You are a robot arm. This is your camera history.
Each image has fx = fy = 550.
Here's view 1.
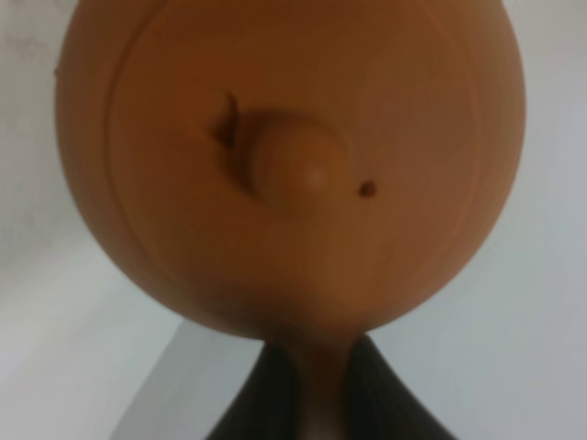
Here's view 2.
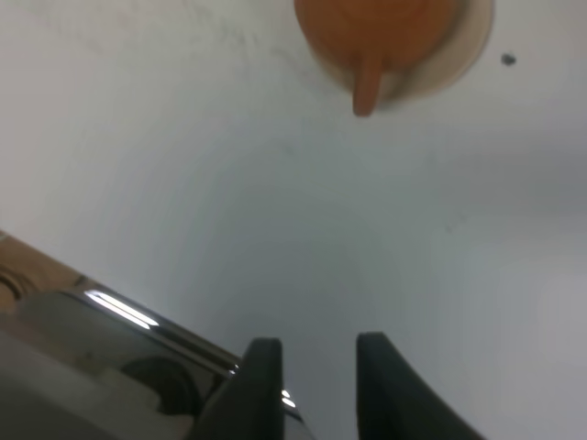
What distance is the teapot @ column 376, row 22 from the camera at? 282 millimeters
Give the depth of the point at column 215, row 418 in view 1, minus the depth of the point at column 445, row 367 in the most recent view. 75 millimeters
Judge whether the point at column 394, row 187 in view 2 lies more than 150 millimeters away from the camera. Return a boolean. true
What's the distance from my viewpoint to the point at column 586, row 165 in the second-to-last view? 335 millimeters
